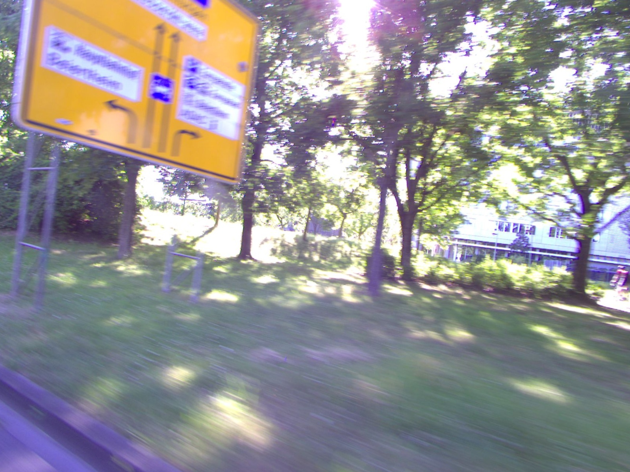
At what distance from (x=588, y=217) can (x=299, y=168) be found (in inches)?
429

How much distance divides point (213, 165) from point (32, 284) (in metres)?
3.50

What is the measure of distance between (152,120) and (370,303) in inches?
220

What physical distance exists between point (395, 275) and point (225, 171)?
10738 millimetres

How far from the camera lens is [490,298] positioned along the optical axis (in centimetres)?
1375

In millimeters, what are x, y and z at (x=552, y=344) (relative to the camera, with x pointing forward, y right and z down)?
(6710, 4071, 1801)

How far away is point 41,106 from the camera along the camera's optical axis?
15.1ft

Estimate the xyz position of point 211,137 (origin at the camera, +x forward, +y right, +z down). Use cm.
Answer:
(662, -176, -160)

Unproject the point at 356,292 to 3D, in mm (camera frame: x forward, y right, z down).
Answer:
(9945, 1072, 1405)

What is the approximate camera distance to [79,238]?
13607 mm

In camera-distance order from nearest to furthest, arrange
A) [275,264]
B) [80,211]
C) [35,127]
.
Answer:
[35,127] < [80,211] < [275,264]

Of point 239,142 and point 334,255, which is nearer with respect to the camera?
point 239,142

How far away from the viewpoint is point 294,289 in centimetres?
928

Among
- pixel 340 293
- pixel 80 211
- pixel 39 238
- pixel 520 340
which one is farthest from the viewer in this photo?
pixel 80 211

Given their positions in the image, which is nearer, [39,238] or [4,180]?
[39,238]

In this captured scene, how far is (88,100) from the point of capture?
5.03m

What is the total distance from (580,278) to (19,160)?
71.4 ft

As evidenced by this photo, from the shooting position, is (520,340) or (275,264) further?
(275,264)

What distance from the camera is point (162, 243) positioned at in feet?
56.8

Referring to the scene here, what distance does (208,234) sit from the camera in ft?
69.5

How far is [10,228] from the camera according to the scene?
40.6 feet

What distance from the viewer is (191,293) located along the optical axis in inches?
301

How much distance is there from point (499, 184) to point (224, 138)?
1676cm
